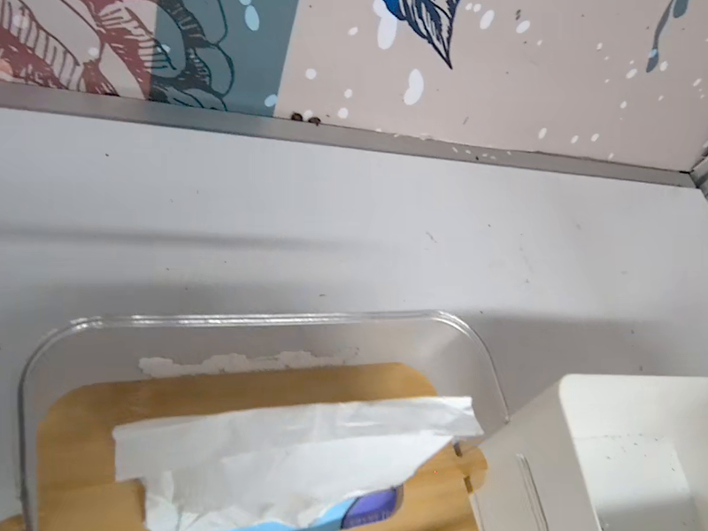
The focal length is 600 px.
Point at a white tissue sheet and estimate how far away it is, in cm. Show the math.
Position in the image: (242, 467)
Edges: (141, 481), (437, 451)
Size in the image = sqrt((437 - 141)^2 + (481 - 451)^2) = 298 px
True size: about 10.3 cm
Distance from the camera = focal length * true size / size in the image = 600 * 10.3 / 298 = 20.7 cm
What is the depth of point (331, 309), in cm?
37.9
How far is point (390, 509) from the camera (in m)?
0.260
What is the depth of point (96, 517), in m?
0.204
